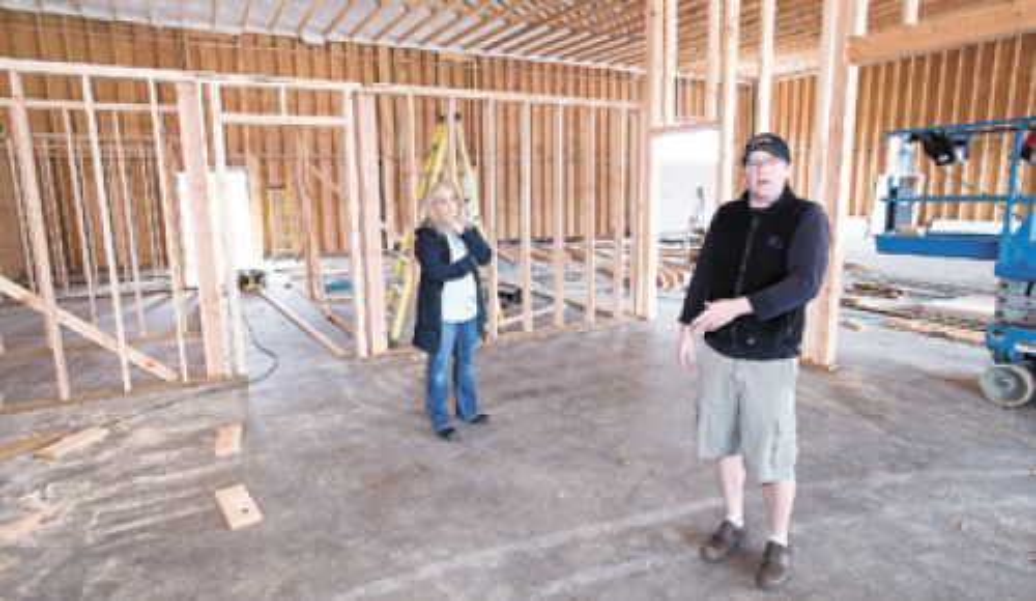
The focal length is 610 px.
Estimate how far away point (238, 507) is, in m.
3.52
